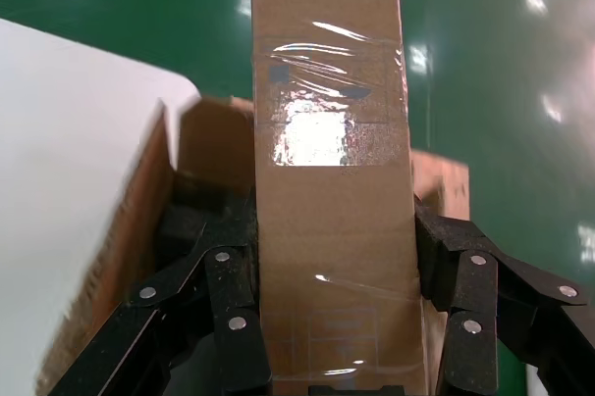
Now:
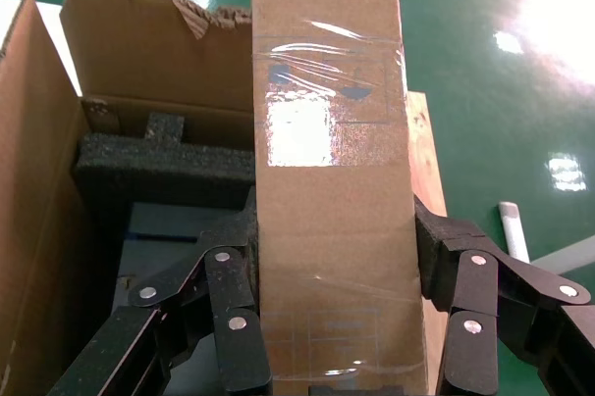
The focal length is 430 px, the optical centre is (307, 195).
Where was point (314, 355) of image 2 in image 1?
moved
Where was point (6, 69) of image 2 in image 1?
[138, 175]
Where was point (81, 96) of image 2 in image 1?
[175, 170]
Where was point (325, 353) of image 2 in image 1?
moved
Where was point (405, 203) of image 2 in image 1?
on the gripper
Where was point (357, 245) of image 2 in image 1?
moved
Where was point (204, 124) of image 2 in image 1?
hidden
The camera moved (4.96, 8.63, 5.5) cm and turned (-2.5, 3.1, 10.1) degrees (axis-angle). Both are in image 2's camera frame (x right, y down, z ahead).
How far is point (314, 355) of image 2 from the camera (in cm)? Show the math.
In image 1: it moved, so can't triangulate
Depth: about 13.6 cm
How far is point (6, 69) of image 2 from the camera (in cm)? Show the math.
In image 1: (138, 175)
Lens distortion: small
With the camera's turn undone = (138, 175) rotated by (2.5, -3.1, -10.1) degrees = (108, 188)
Disparity in y = 188 - 69 = 119 px
Pixels from centre = 188 - 195 = -7 px
Depth = (focal length * move down - pixels from centre * move ahead) / disparity = (430 * 8.63 - (-7) * 5.5) / 119 = (3710.9 - (-38.5)) / 119 = 3749.4 / 119 = 31.5 cm
